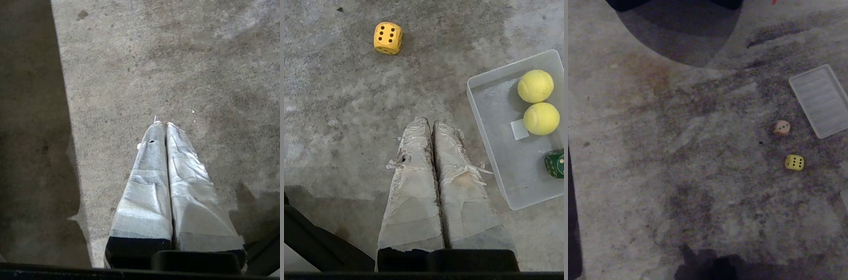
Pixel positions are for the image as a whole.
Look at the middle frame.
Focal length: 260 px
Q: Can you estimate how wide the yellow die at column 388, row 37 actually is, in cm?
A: 5.6 centimetres.
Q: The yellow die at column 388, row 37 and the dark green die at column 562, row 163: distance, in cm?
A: 42.9 centimetres.
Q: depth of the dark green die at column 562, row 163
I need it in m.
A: 0.499 metres.
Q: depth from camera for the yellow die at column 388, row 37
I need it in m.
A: 0.514 metres.
